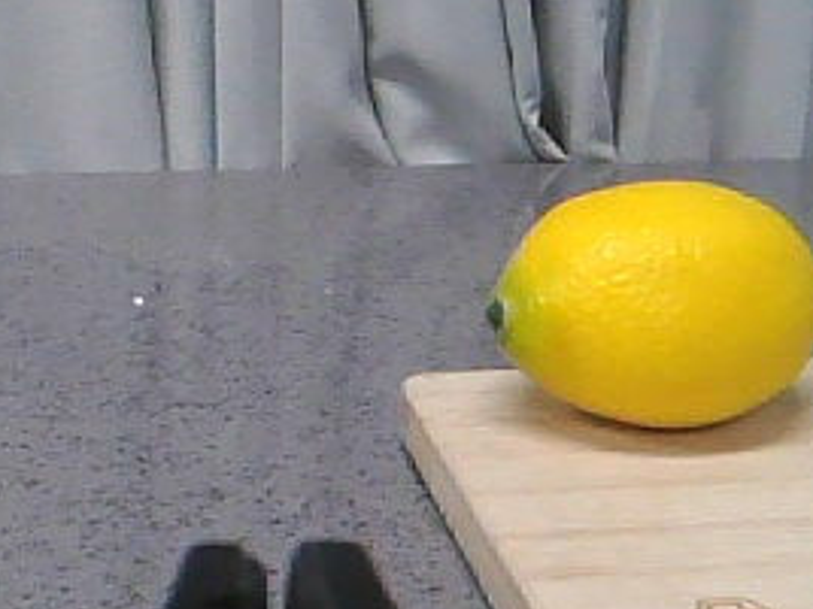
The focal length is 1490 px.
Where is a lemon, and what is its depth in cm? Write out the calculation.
Pixel: (659, 304)
Edge pixels: (658, 180), (658, 428)
Span in the image = 428 - 180 = 248 px
Physical span ~ 6.4 cm
Depth = focal length * physical span / span in the image = 1490 * 6.4 / 248 = 38.5 cm
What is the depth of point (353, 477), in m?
0.41
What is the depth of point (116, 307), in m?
0.55
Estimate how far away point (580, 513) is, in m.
0.35
